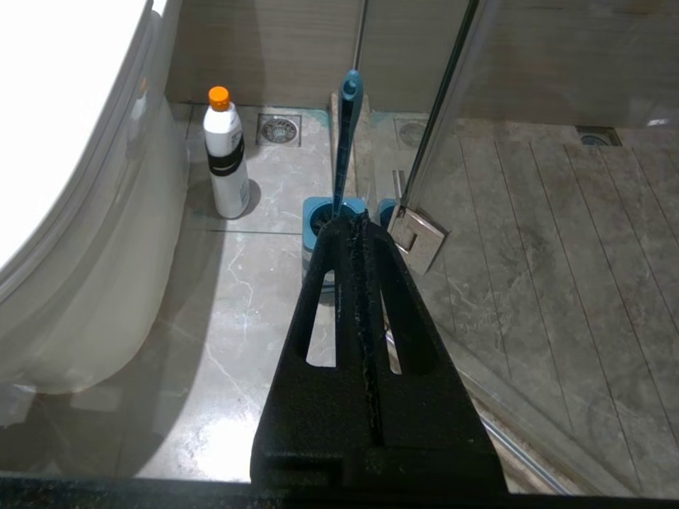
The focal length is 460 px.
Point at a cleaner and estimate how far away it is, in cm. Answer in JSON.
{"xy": [223, 128], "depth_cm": 66.4}
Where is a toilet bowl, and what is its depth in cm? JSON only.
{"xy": [18, 211], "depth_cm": 34.1}
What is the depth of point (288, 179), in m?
0.87
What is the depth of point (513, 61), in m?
0.32
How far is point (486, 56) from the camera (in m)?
0.33
